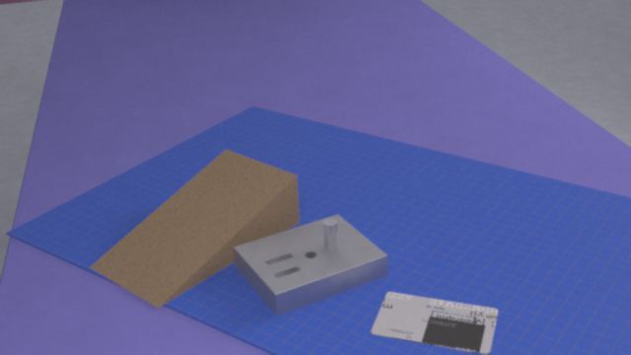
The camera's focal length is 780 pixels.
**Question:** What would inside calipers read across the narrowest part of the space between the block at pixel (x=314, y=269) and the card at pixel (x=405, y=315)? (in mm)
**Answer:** 20 millimeters

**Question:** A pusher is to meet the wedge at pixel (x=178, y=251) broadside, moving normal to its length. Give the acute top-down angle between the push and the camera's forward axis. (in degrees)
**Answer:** 49 deg

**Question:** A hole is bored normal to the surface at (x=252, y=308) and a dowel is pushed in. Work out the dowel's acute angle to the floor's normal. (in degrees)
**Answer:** 0 deg

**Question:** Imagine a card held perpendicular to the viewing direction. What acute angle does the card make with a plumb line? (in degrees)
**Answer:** 27 deg

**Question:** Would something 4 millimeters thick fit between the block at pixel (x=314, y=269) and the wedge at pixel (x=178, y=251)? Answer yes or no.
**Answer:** yes

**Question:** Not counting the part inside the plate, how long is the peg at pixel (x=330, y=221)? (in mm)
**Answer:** 24 millimeters

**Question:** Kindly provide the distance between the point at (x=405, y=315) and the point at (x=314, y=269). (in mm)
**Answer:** 80 millimeters

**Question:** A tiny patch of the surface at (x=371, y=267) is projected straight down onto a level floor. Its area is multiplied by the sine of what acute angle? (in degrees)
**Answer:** 1 deg

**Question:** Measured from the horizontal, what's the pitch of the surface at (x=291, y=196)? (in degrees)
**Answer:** 90 deg

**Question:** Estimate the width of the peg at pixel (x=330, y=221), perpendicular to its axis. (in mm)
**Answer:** 12 millimeters

